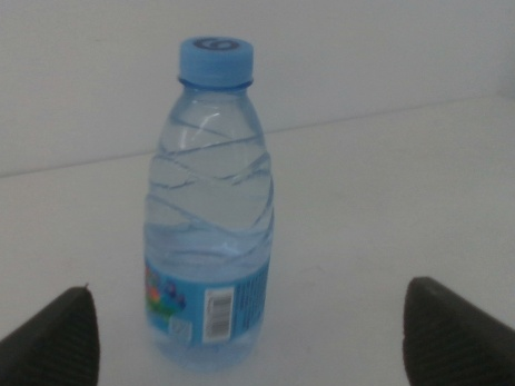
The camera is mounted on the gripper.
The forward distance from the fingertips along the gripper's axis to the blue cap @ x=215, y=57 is 4.2 inches.
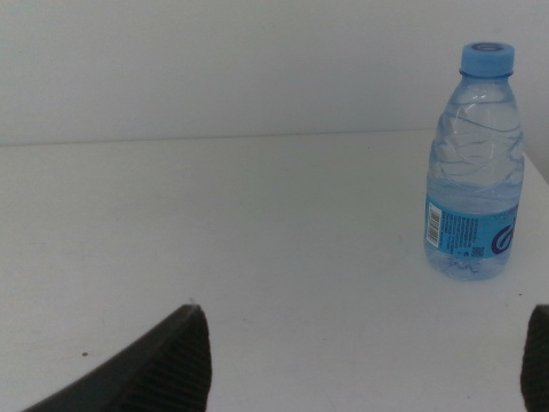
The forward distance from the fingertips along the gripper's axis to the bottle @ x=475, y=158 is 9.1 inches.
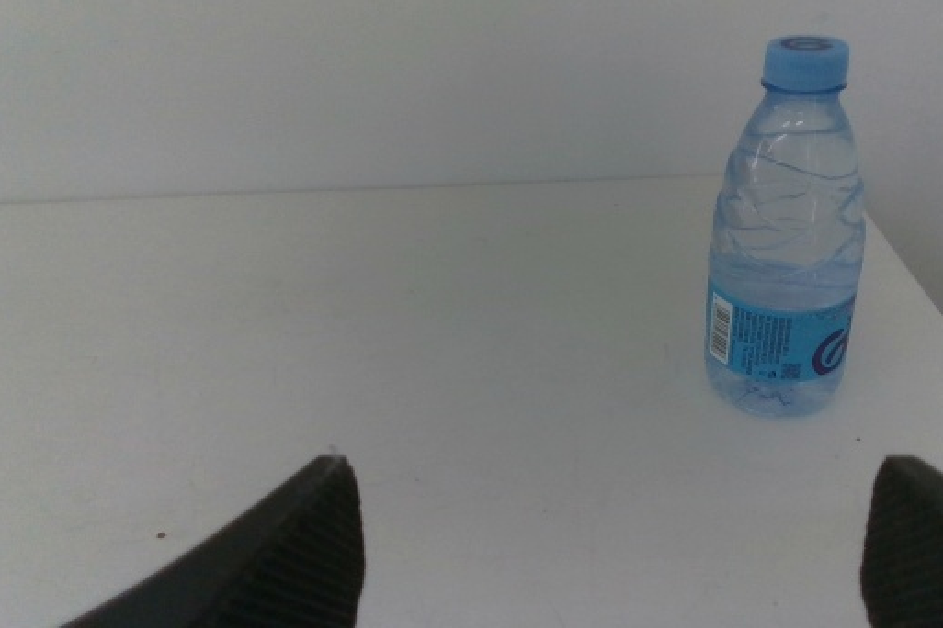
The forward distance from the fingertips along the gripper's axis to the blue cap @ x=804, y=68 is 8.8 inches.
